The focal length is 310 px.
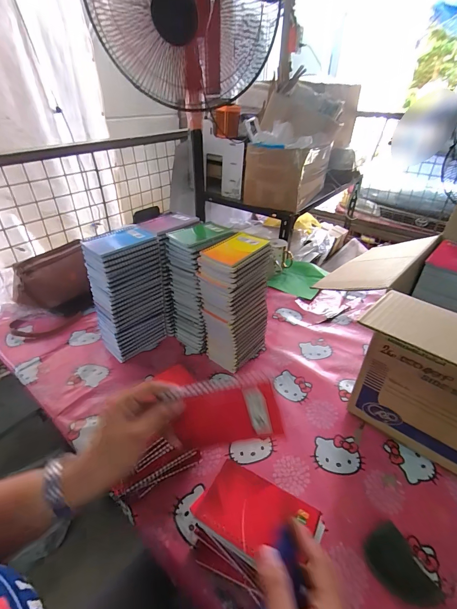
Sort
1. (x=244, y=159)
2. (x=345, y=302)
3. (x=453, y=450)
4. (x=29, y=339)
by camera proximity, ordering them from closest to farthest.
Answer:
(x=453, y=450) → (x=29, y=339) → (x=345, y=302) → (x=244, y=159)

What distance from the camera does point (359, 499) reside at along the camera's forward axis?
19.48 inches

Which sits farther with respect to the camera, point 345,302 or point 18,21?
point 18,21

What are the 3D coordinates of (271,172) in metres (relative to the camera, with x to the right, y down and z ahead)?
(0.152, -0.468, 1.082)

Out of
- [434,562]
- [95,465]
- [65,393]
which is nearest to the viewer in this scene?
[95,465]

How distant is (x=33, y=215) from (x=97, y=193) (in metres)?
0.229

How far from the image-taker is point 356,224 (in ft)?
5.904

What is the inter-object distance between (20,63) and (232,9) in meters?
1.489

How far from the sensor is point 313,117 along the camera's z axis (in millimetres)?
1074

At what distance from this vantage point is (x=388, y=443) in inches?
22.58

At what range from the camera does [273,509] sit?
36.5cm

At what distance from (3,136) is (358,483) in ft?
5.984

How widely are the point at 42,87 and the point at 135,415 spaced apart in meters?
1.772

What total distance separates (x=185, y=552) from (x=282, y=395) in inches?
13.01

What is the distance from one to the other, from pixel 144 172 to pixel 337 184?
89.6cm

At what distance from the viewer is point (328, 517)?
1.547 ft

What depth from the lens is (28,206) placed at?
912 mm

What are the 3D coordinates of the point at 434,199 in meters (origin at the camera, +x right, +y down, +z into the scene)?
(1.045, -0.531, 1.550)

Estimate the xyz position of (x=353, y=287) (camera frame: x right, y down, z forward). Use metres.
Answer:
(0.210, -0.029, 0.516)

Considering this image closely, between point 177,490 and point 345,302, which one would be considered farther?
point 345,302

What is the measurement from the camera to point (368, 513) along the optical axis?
0.477m

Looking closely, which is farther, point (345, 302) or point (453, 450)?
point (345, 302)

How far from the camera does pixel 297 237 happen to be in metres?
1.381
